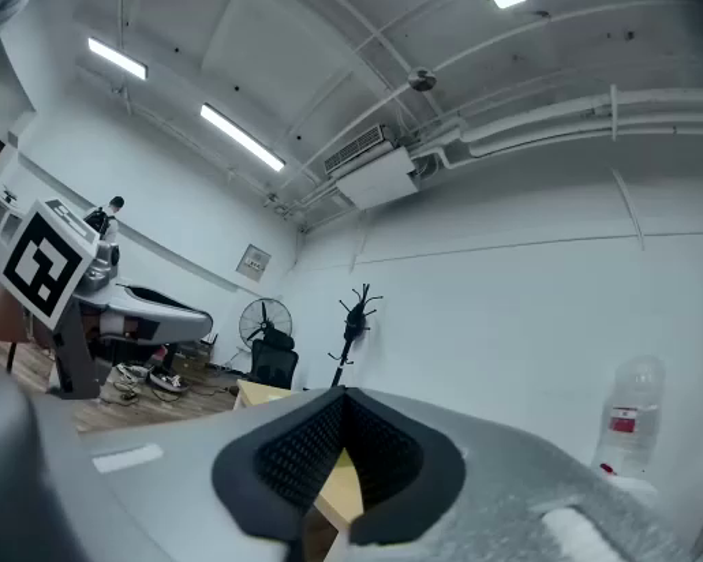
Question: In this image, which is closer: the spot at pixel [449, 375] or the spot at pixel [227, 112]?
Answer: the spot at pixel [449, 375]

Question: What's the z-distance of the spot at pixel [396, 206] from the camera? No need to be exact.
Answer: 241 cm

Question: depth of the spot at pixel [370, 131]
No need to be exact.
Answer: 163 cm

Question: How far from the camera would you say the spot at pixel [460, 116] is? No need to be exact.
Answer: 131 cm

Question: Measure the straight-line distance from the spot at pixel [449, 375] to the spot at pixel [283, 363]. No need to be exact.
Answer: 152 cm

